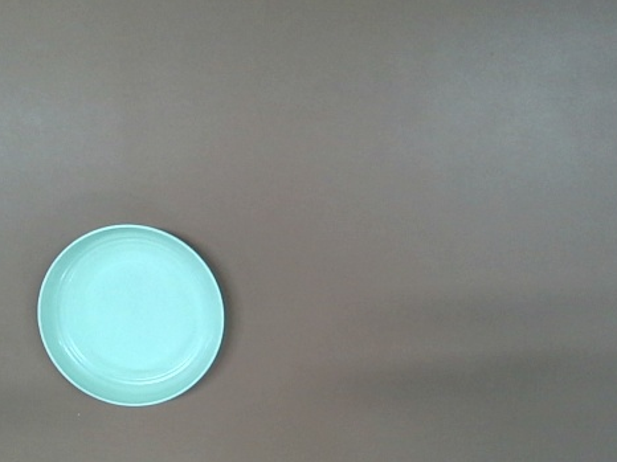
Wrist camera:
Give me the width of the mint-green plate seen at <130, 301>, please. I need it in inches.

7.8 inches

